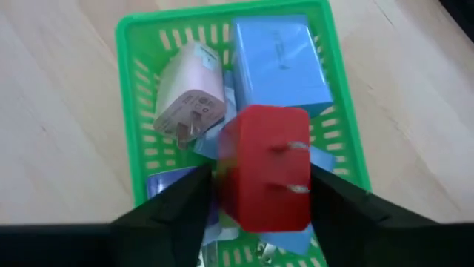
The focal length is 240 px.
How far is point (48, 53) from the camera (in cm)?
17.6
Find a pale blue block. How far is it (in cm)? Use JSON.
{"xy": [278, 74], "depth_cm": 12.4}
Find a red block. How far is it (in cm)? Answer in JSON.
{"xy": [262, 164], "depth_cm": 8.4}
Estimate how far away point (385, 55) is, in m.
0.192
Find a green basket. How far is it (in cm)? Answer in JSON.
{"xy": [153, 33], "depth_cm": 12.8}
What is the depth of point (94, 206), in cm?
16.6
